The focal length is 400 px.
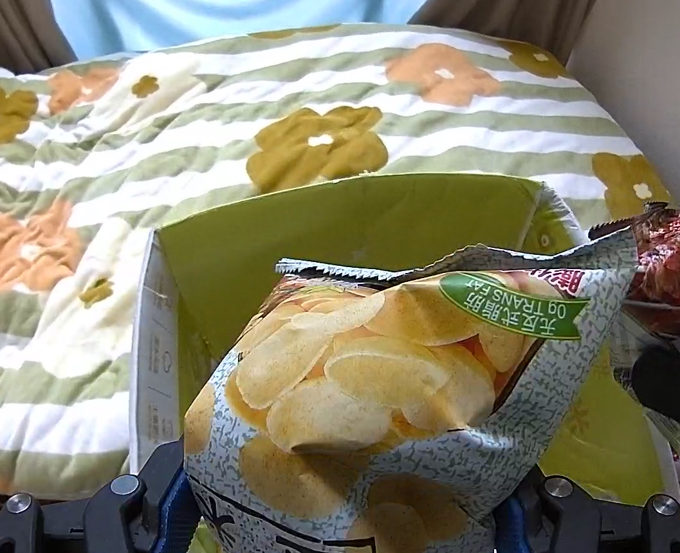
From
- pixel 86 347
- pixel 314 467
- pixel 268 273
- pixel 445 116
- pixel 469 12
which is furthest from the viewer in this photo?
pixel 469 12

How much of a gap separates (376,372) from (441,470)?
0.88 inches

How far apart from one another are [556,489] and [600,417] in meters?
0.175

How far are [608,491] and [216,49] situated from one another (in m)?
1.079

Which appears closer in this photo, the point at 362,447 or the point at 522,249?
the point at 362,447

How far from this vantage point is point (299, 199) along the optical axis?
0.221m

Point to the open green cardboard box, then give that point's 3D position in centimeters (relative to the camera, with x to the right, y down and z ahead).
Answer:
[344,220], at (0.3, -3.4, 23.9)

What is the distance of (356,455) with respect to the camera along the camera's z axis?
6.2 centimetres

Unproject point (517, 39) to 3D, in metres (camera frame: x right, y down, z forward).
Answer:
(0.617, -0.849, 1.114)

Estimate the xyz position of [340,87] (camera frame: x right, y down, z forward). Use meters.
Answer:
(0.001, -0.418, 0.804)

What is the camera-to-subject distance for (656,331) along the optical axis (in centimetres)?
7.9

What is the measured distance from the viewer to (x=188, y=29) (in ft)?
3.538

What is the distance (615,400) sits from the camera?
7.17 inches

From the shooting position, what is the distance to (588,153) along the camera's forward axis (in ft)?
2.453

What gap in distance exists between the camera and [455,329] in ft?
0.227

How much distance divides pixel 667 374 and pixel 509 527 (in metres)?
0.060

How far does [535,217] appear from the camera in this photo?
0.246 metres

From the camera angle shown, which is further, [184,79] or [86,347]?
[184,79]

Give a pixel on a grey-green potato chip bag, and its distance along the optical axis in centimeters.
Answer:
(375,394), 6.4 centimeters
